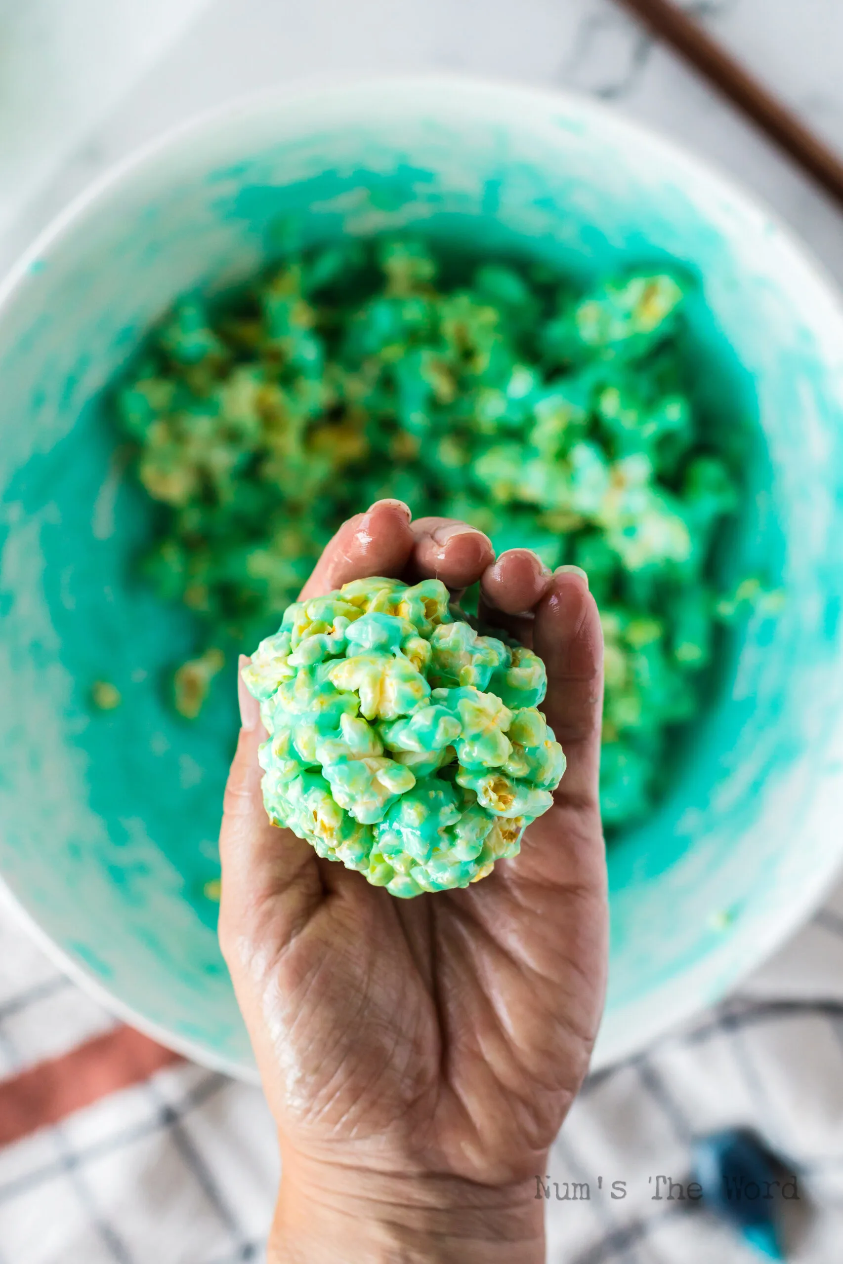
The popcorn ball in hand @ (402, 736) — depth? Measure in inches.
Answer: About 12.7 in
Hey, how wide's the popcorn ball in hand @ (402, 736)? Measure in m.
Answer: About 0.067 m
